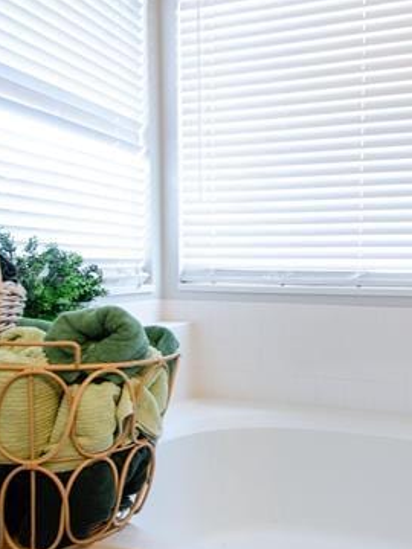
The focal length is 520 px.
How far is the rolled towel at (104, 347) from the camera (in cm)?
97.1
